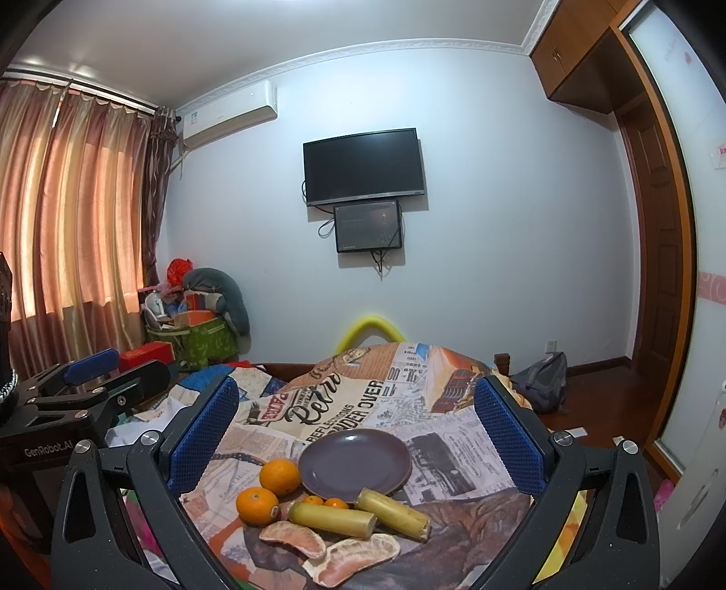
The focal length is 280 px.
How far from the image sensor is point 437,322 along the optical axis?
170.8 cm

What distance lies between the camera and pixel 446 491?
0.340 meters

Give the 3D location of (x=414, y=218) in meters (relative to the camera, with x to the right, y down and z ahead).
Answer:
(0.361, -0.502, 1.626)

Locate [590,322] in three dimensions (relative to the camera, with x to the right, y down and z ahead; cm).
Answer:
(169.8, 15.5, 150.0)

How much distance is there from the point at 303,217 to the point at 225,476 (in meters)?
1.618

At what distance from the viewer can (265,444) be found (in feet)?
1.603

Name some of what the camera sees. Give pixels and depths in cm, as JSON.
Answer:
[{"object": "empty dark purple plate", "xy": [355, 463], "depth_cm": 43.7}, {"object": "backpack", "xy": [540, 381], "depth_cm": 128.0}]

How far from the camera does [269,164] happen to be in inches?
68.36

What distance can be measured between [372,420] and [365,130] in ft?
5.545

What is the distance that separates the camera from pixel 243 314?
6.030ft

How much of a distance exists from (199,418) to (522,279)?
6.108 feet

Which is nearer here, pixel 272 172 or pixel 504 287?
pixel 504 287

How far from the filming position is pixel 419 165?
1502mm

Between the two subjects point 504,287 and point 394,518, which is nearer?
point 394,518

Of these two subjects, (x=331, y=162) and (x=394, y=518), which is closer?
(x=394, y=518)

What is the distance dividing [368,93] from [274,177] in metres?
0.880

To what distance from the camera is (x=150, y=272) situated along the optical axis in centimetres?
180.8

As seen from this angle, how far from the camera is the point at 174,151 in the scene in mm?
1849
